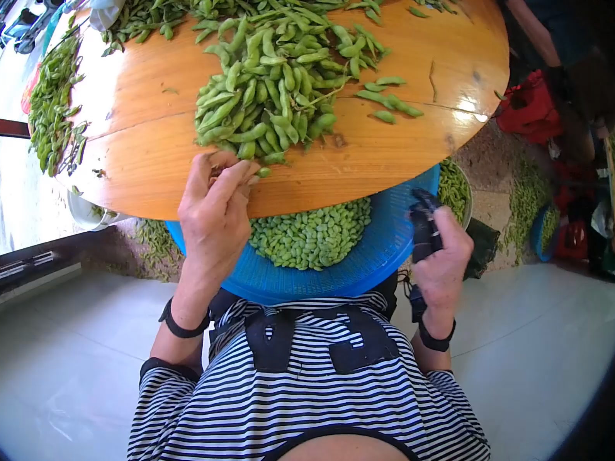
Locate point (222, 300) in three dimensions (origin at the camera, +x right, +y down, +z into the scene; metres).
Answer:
(-0.152, 0.130, 0.402)

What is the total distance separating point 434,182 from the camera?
319mm

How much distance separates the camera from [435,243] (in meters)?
0.233

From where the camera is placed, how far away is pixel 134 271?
0.972m

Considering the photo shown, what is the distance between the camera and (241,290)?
321 mm

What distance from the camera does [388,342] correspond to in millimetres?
246

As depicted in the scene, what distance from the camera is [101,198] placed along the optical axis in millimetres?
241

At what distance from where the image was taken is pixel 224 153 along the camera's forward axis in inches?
8.32

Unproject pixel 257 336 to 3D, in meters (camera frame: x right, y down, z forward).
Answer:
(-0.052, 0.119, 0.241)

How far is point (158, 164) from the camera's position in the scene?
0.791ft

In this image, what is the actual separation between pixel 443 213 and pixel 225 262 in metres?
0.231

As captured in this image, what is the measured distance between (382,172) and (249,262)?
0.243m

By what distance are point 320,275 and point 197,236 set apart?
23.4cm

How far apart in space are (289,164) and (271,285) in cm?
18.6

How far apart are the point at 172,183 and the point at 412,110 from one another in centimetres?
30.4

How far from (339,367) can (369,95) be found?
30.4 centimetres

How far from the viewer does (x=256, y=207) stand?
26.2 centimetres

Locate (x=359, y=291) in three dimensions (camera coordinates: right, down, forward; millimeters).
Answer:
(76, 89, 333)
